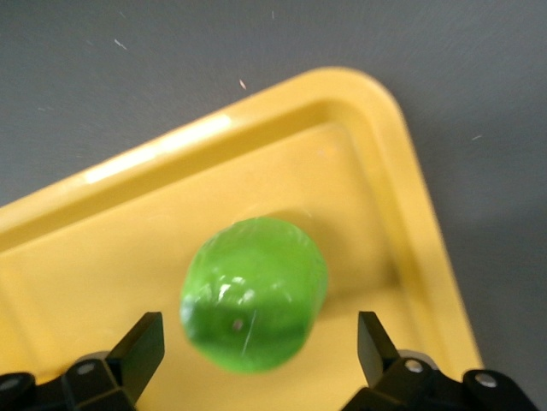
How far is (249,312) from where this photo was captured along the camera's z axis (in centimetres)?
14.0

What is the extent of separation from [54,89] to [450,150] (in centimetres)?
24.3

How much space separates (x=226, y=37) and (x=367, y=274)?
161 mm

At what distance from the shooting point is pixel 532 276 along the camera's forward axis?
0.188 meters

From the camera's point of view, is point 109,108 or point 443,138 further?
point 109,108

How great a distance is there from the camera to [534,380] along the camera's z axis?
19.9 centimetres

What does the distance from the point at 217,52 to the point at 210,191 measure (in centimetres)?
8.1

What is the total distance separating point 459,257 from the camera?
0.192m

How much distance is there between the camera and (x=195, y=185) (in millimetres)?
205

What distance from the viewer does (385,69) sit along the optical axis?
0.179m

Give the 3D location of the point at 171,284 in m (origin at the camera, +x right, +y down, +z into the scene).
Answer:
(-0.070, 0.052, 0.220)

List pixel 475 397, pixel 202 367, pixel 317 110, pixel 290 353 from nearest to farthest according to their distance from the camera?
pixel 475 397 < pixel 290 353 < pixel 317 110 < pixel 202 367

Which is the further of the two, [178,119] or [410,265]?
[178,119]

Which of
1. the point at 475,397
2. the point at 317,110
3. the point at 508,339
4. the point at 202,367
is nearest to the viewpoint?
the point at 475,397

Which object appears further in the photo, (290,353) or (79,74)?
(79,74)

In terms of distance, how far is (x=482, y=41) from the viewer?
0.170m

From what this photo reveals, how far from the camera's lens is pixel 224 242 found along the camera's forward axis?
155mm

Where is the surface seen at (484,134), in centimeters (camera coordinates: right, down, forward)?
(11.3, -3.9, 17.8)

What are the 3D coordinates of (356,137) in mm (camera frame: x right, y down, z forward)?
(45, -39, 185)

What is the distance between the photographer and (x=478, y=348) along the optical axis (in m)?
0.200

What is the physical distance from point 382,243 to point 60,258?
0.710ft

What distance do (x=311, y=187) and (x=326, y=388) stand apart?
0.134 meters

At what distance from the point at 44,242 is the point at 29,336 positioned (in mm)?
76
